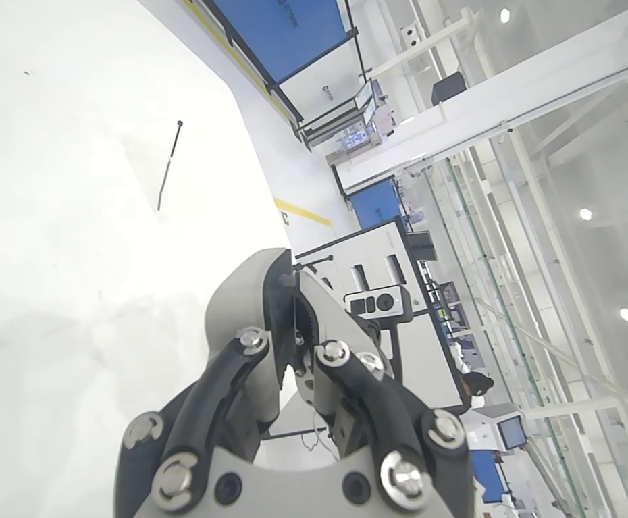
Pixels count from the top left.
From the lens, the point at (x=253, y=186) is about 0.539 m away.
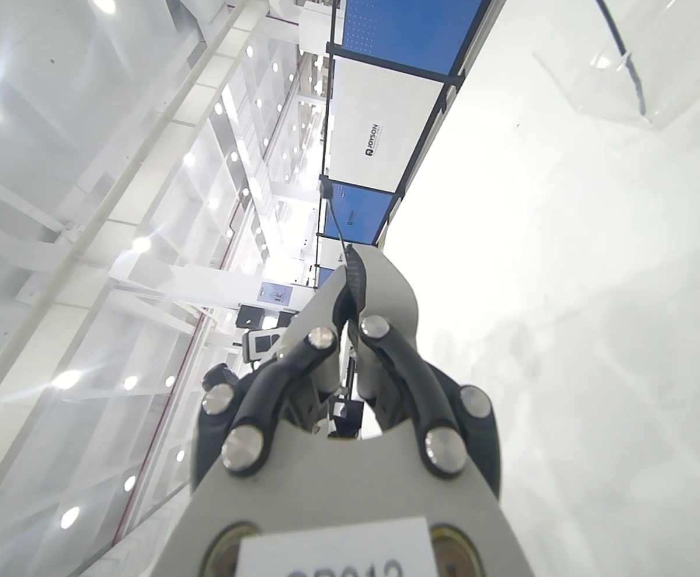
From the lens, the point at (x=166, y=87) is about 3.892 m away.
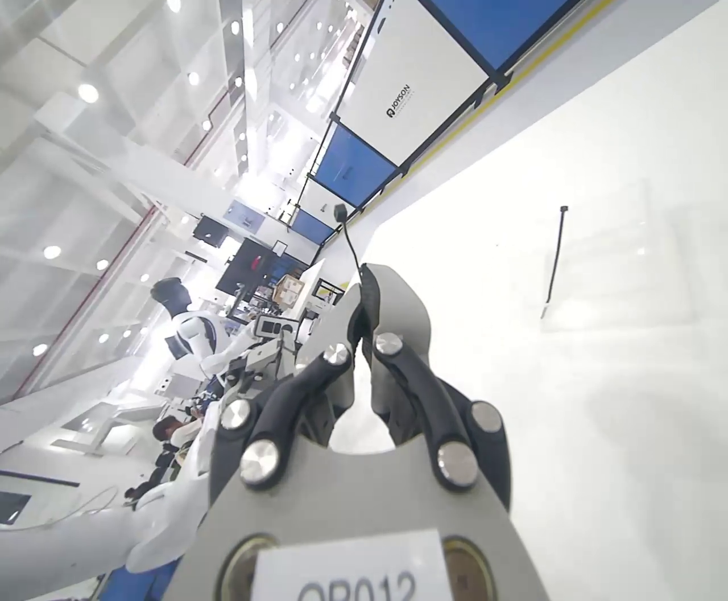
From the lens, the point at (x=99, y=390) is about 4.444 m away.
